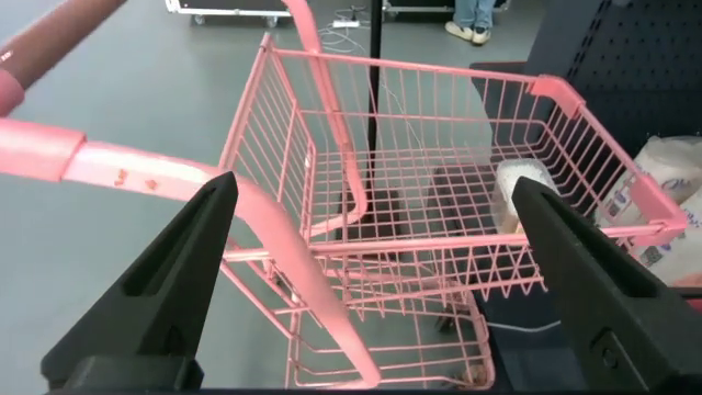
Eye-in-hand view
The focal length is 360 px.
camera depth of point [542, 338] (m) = 0.896
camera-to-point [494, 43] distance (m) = 2.127
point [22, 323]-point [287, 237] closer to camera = point [287, 237]
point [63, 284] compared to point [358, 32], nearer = point [63, 284]
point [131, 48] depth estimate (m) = 2.051
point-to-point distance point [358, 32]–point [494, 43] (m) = 0.832
